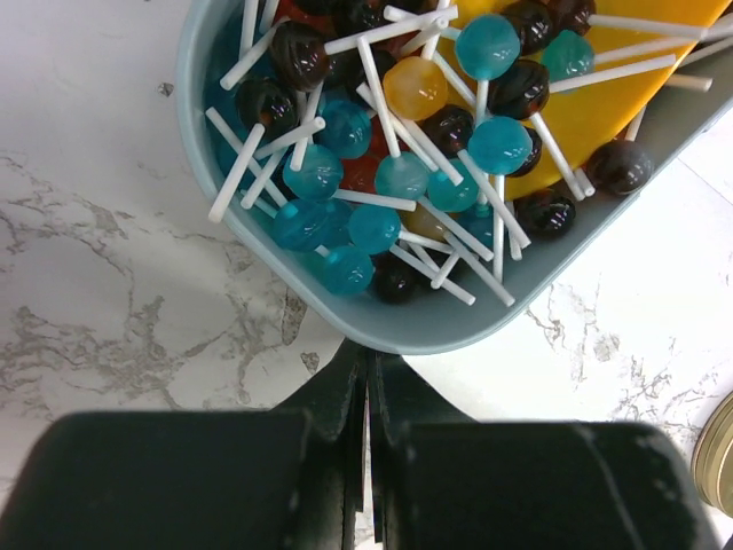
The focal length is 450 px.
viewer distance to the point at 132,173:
12.2 centimeters
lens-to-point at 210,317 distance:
13.9 centimeters
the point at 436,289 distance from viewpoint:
13.0 centimeters
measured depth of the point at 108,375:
13.5 centimeters
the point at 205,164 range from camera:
9.3 centimeters
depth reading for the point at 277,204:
11.1 centimeters
